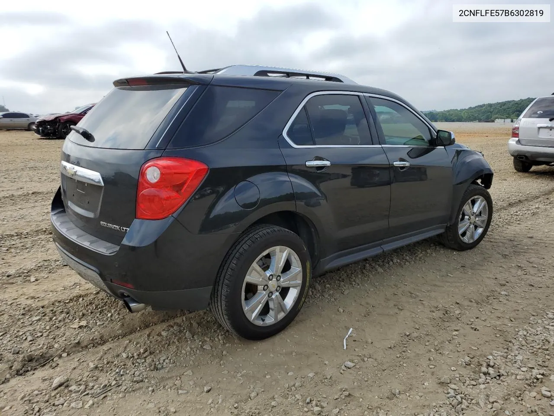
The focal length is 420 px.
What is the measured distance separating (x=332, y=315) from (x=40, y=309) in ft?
7.54

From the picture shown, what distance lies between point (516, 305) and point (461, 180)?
146 centimetres

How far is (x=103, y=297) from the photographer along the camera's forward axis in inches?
137

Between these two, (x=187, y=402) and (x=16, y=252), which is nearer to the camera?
(x=187, y=402)

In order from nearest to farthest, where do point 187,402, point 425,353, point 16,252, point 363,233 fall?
point 187,402 → point 425,353 → point 363,233 → point 16,252

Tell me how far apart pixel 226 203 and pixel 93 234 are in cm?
91

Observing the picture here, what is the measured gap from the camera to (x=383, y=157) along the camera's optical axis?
11.7 feet

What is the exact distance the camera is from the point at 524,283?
12.7 feet

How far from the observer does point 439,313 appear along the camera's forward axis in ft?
11.0

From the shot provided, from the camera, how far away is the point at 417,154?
393 cm

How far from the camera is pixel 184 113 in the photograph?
2547mm

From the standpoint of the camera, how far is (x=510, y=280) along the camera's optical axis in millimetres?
3949

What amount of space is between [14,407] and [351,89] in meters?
3.24

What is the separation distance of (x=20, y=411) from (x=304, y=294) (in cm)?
186

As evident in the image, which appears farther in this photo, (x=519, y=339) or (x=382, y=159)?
(x=382, y=159)

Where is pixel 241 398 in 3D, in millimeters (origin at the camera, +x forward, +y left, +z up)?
(2400, 204, -1103)

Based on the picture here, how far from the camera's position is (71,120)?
1745 centimetres

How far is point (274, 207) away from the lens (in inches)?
110

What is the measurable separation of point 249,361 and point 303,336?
471mm

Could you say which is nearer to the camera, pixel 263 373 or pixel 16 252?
pixel 263 373

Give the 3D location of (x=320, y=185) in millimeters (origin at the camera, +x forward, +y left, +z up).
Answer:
(3066, -318, 168)

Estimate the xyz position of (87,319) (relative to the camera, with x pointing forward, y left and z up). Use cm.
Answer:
(315, 144, -84)

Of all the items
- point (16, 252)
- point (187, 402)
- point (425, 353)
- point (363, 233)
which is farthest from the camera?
point (16, 252)
